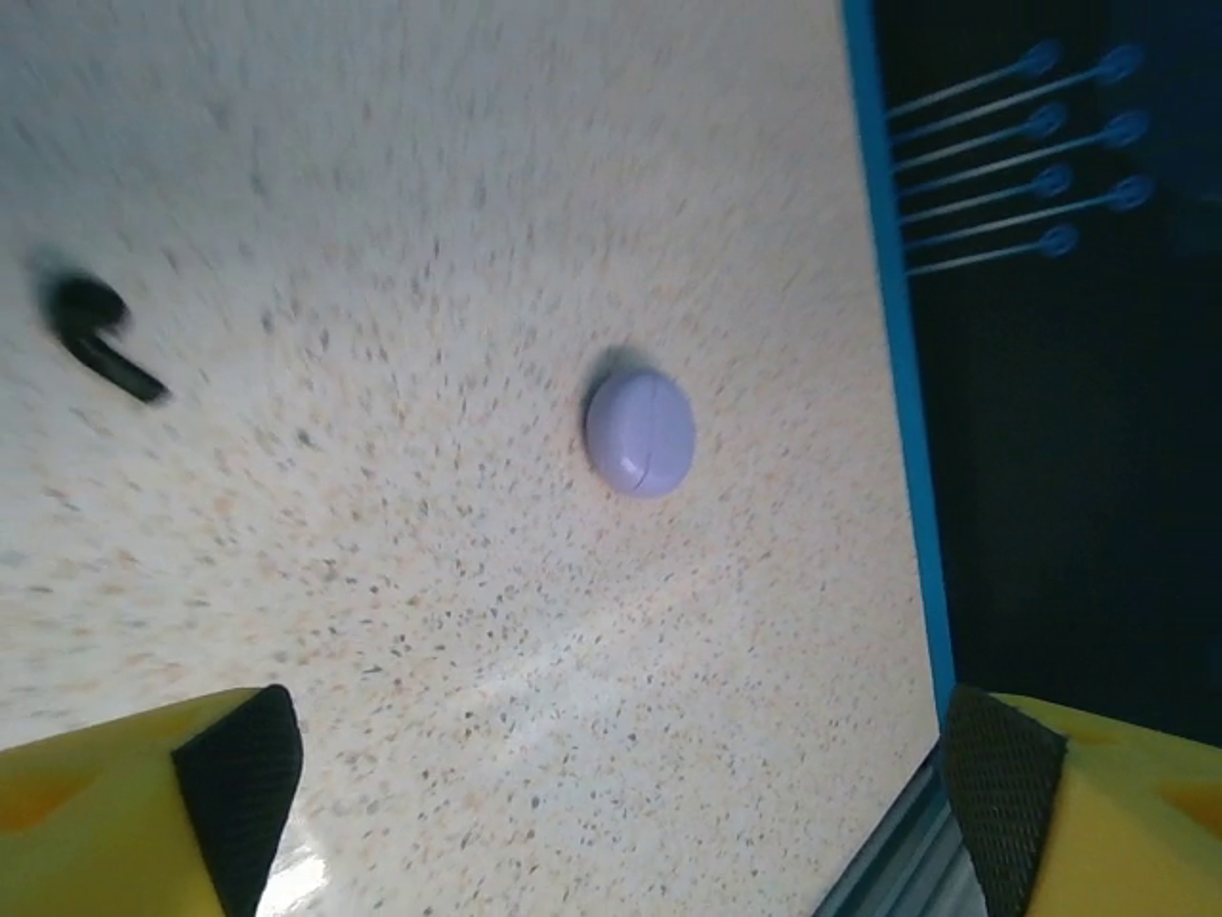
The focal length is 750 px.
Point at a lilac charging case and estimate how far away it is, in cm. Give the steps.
Pixel: (638, 419)
Edge pixels: (640, 371), (640, 495)
Apparent size = 495 − 371 = 124 px
True size ≈ 4.6 cm
Distance from the camera = focal length × true size / apparent size = 750 × 4.6 / 124 = 27.8 cm
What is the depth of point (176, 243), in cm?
17.9
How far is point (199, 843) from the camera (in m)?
0.077
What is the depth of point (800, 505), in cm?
39.1
